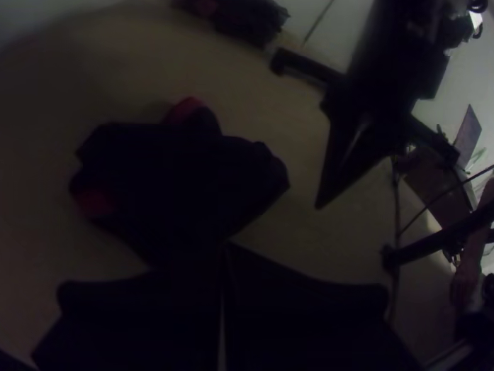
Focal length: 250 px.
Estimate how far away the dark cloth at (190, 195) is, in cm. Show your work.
Actual size ≈ 15.6 cm
Edges: (119, 124), (230, 235)
Size in the image = √((230 − 119)² + (235 − 124)²) = 157 px
Depth = focal length × actual size ÷ size in the image = 250 × 15.6 ÷ 157 = 24.8 cm
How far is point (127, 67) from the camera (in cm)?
32.3
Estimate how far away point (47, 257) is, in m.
0.172
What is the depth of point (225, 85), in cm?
37.9
